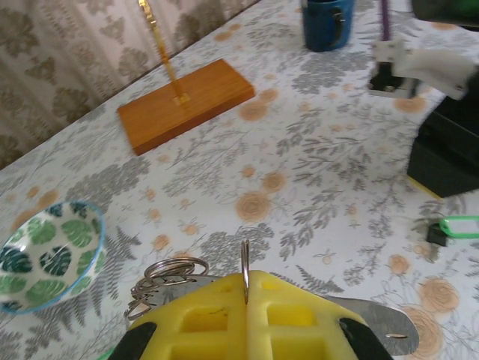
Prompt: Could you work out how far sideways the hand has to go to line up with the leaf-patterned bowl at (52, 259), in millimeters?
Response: 228 millimeters to the left.

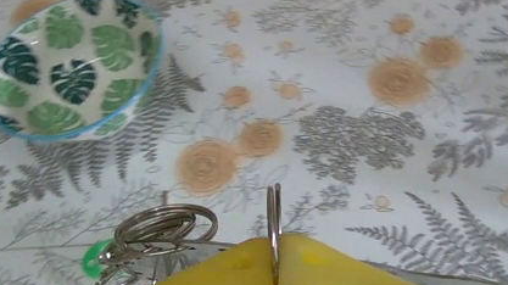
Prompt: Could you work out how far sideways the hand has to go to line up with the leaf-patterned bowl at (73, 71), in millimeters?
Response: 153 millimeters to the left.

